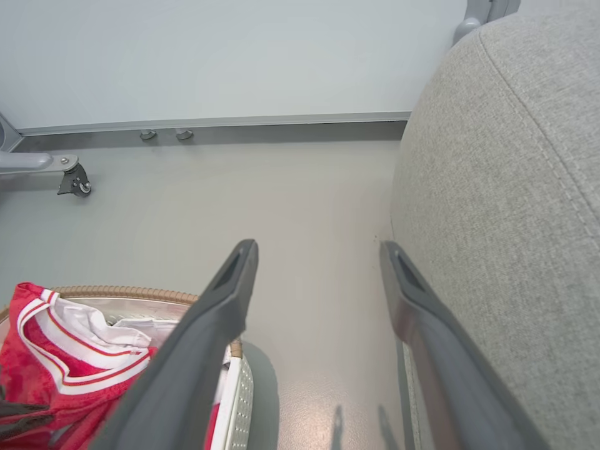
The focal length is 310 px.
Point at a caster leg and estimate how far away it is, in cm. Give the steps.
Location: (75, 185)
Opposite edges: (74, 194), (77, 164)
Span in the image = √((77 − 74)² + (194 − 164)²) = 30 px
True span ≈ 6.1 cm
Depth = focal length × true span ÷ span in the image = 310 × 6.1 ÷ 30 = 63.0 cm
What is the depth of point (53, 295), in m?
0.309
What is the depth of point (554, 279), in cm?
12.3
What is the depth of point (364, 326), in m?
0.418
